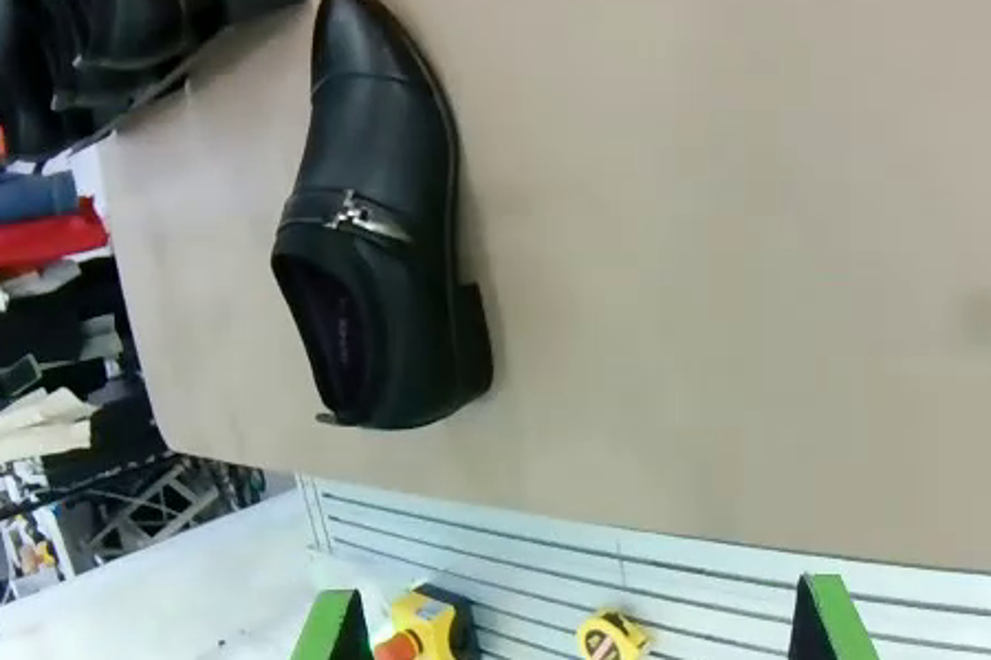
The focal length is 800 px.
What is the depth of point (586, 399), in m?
0.446
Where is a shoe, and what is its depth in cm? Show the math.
Pixel: (388, 324)
Endpoints: (280, 222), (457, 195)
Size in the image = sqrt((457 - 280)^2 + (222 - 195)^2) = 179 px
Physical size: about 10.2 cm
Distance from the camera = focal length * physical size / size in the image = 800 * 10.2 / 179 = 45.6 cm
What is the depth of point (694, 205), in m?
0.367
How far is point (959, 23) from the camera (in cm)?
26.6
